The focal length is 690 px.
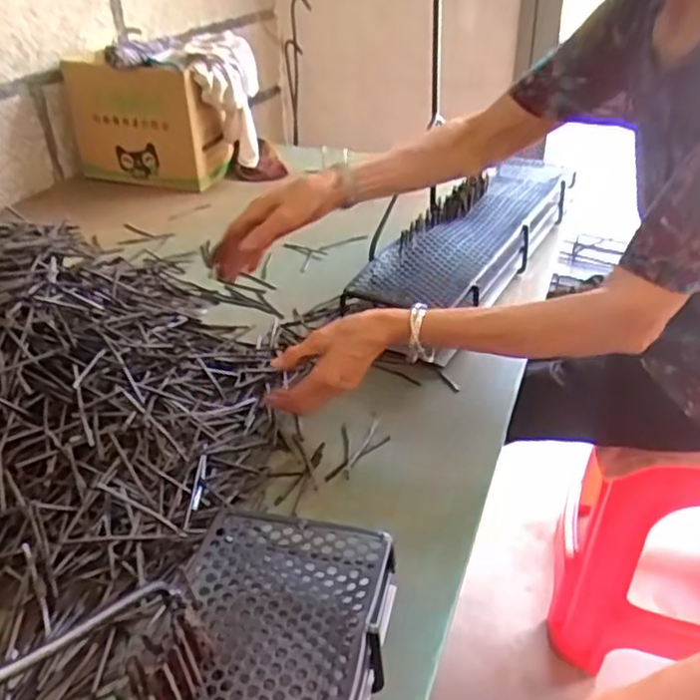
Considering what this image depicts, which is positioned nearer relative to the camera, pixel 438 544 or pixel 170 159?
pixel 438 544

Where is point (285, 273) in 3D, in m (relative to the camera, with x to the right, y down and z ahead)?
(-0.106, -0.126, 1.140)

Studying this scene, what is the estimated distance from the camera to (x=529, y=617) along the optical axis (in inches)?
49.66

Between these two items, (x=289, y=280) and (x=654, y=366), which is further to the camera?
(x=289, y=280)

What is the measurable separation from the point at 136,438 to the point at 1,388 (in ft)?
0.432

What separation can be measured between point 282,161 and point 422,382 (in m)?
0.915

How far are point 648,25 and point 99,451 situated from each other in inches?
29.30

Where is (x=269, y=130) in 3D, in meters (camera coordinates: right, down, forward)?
(-0.286, -0.783, 2.468)

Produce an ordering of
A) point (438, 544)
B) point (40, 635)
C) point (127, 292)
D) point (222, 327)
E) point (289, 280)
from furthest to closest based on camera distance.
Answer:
point (289, 280) > point (222, 327) > point (127, 292) > point (438, 544) > point (40, 635)

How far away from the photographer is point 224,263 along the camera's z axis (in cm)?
85.8

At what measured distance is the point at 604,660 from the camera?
115.8 centimetres

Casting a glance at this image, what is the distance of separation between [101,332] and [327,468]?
280mm

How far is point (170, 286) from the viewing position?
3.588 ft

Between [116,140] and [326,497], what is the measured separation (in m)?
1.112

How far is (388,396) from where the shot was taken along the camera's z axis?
2.726 feet

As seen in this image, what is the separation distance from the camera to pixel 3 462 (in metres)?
0.635

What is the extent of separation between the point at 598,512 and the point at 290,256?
65.3 cm

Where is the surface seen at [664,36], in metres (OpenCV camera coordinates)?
(0.379, -0.378, 0.835)

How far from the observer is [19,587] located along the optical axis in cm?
58.3

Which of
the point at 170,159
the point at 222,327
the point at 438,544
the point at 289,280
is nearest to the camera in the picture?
the point at 438,544

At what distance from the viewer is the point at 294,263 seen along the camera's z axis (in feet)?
3.892

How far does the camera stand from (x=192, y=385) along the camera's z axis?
807 mm

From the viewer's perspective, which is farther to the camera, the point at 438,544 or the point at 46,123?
the point at 46,123
